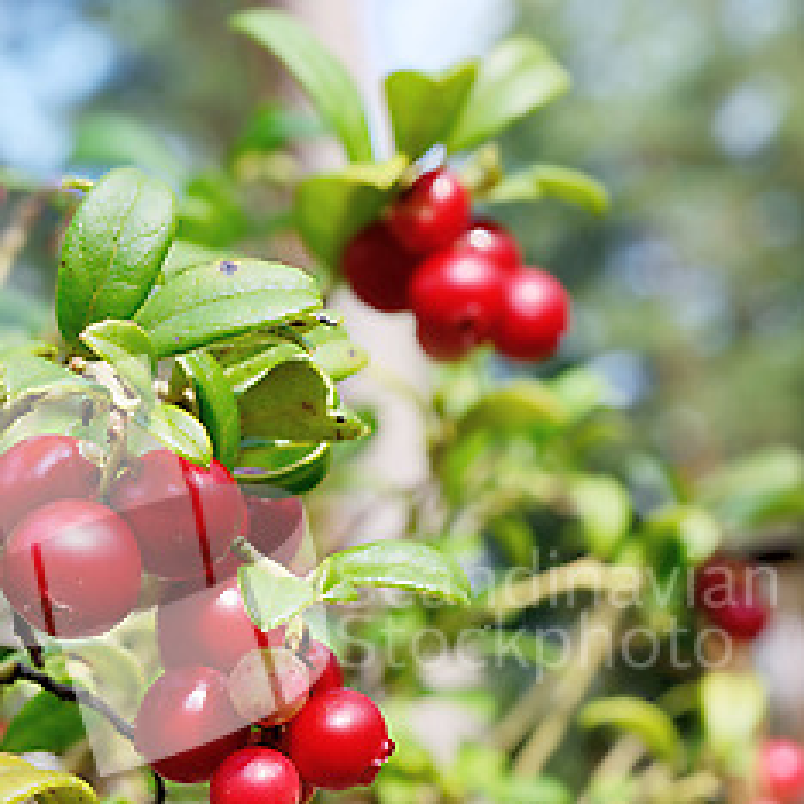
- In this picture, how far from the camera is the cluster of red berries @ (x=201, y=623)?
Options: 122 mm | 57 mm | 27 mm
- 122 mm
- Before I do anything, I need to know how wide the cluster of red berries @ (x=201, y=623) is. I need it in mm.
- 16 mm
- How long is the cluster of red berries @ (x=201, y=623)?
Options: 28 mm | 145 mm | 49 mm | 84 mm
- 28 mm
